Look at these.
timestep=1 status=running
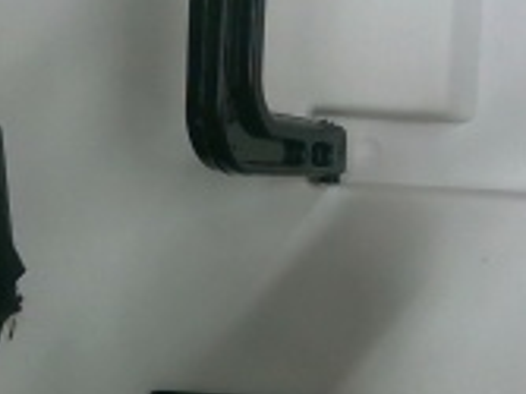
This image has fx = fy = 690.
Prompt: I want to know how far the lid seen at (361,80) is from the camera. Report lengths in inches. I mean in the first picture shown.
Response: 5.8

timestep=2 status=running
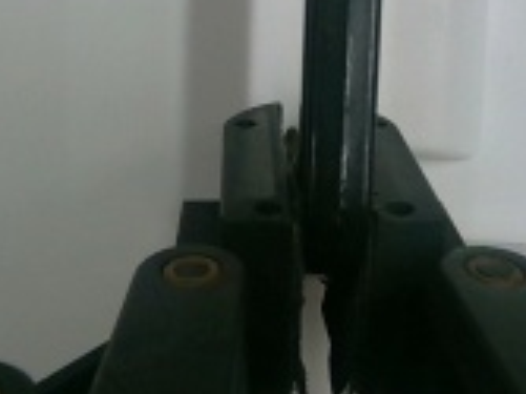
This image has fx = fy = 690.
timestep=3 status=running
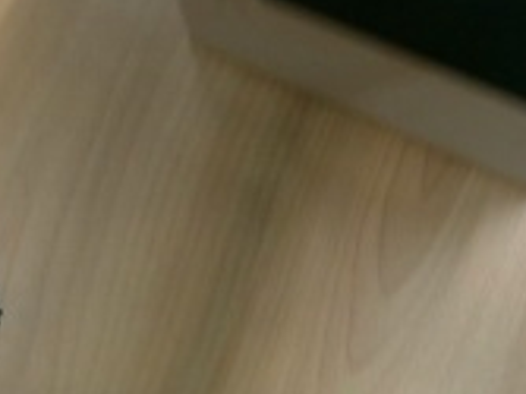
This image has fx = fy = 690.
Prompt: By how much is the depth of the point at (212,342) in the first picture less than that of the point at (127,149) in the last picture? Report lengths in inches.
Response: 4.3

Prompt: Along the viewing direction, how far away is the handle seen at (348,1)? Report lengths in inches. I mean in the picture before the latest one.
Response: 3.2

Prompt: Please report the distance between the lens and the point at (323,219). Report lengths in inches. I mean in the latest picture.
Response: 10.0

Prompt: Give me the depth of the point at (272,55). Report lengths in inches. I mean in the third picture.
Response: 9.4

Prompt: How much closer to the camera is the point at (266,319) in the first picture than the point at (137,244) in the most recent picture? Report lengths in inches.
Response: 4.1

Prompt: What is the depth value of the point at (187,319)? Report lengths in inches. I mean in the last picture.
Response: 9.8

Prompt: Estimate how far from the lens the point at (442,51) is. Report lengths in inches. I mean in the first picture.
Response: 5.8

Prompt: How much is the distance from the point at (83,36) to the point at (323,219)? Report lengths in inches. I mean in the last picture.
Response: 4.7

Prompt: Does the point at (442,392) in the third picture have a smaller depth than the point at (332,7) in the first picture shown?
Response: No.

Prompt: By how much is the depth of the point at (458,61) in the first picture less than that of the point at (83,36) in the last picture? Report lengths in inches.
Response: 4.7

